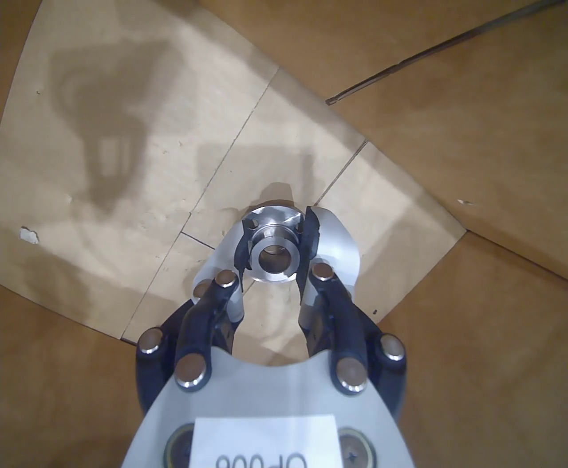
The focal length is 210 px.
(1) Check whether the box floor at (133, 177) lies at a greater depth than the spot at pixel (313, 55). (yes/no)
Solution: Yes
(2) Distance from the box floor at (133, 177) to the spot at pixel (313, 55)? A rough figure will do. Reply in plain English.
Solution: Around 11 centimeters, point to point.
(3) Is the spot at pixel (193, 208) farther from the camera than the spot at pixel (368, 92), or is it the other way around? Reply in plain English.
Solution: The spot at pixel (193, 208), by depth.
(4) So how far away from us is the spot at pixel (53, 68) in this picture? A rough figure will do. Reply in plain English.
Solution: Maybe 10 centimeters.
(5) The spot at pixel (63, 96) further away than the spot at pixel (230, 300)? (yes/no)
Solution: Yes
